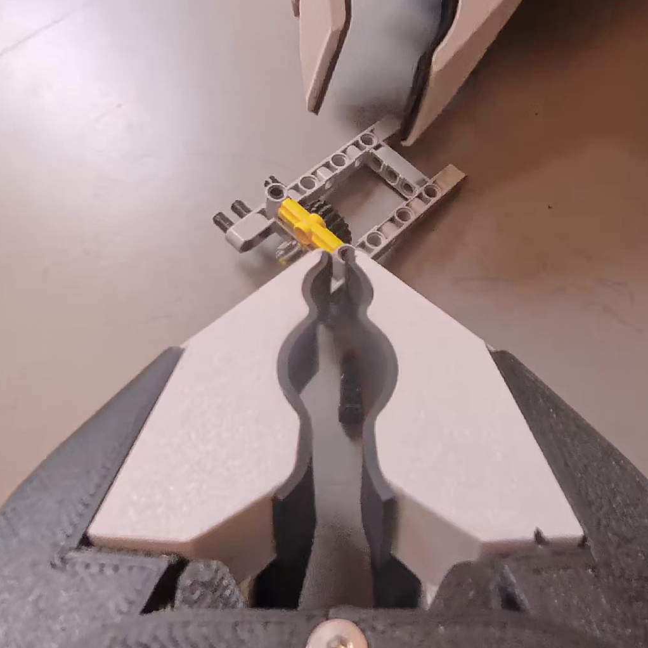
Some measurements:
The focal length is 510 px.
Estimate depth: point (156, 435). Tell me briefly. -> The camera sees point (156, 435) at a depth of 8.0cm.
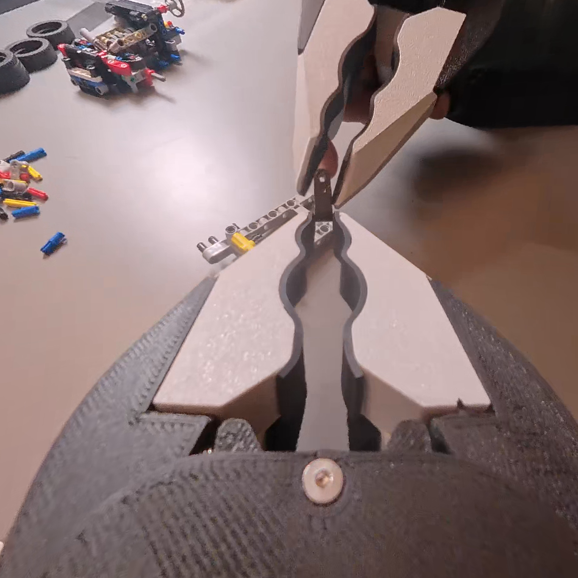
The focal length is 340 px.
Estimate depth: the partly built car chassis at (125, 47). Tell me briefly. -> The camera sees the partly built car chassis at (125, 47) at a depth of 31.3cm.
